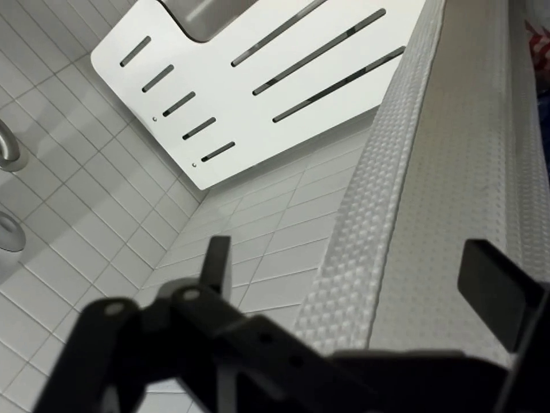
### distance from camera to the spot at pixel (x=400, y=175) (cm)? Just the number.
29.8

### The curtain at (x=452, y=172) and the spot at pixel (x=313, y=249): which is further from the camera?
spot at pixel (x=313, y=249)

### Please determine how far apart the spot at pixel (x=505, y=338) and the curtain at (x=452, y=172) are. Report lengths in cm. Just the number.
24.9

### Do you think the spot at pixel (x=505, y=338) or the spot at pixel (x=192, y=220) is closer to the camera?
spot at pixel (x=505, y=338)

